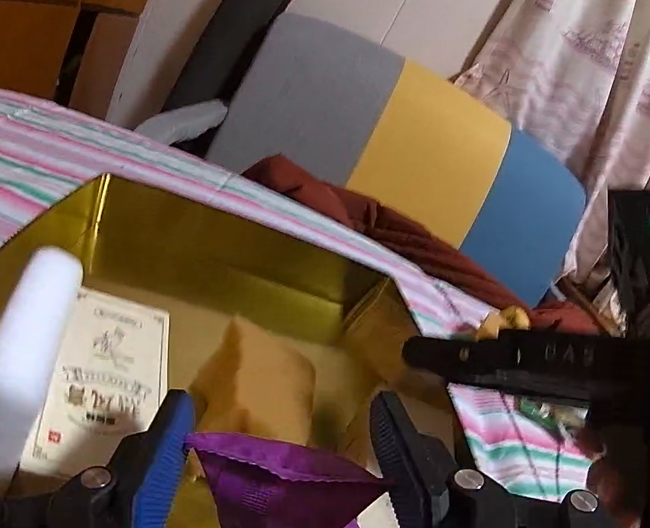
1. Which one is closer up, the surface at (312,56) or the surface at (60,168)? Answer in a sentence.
Pretty sure it's the surface at (60,168).
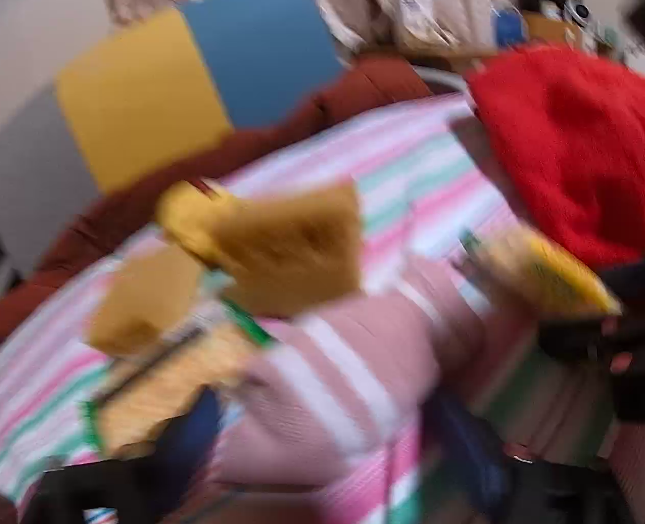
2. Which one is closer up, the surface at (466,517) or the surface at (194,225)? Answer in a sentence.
Pretty sure it's the surface at (466,517).
